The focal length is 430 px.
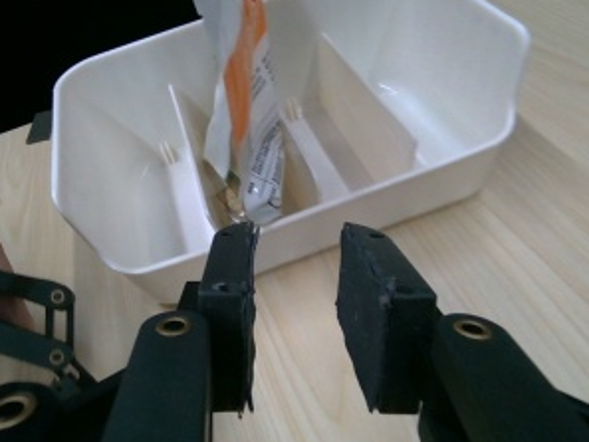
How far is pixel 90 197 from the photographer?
22.0 cm

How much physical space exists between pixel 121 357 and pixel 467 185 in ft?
0.71

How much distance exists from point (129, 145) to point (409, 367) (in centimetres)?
27.4

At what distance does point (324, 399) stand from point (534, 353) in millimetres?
100

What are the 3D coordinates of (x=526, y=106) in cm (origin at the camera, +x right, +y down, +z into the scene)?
(15.8, -7.9, 31.1)

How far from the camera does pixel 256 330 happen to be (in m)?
0.23

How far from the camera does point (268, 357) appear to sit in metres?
0.22

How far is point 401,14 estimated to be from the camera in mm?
298

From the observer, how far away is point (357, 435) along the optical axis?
0.20 m

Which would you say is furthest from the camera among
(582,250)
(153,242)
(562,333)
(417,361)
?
(153,242)

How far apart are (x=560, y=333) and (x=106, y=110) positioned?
28.8 centimetres

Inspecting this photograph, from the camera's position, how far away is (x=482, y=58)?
24.3 centimetres

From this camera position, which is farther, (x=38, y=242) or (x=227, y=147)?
(x=38, y=242)

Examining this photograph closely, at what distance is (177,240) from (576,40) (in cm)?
33.4

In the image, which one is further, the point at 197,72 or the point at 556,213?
the point at 197,72

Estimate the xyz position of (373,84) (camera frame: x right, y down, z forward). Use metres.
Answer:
(0.060, -0.105, 0.338)

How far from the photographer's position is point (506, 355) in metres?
0.06

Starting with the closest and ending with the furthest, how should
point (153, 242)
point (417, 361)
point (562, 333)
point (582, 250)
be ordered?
point (417, 361), point (562, 333), point (582, 250), point (153, 242)

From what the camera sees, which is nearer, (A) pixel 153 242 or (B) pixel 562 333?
(B) pixel 562 333

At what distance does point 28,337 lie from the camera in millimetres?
154

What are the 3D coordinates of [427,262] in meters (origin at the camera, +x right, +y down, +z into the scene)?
(0.073, 0.023, 0.246)

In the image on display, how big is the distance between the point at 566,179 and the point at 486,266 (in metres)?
0.08

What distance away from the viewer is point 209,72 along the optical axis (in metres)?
0.29
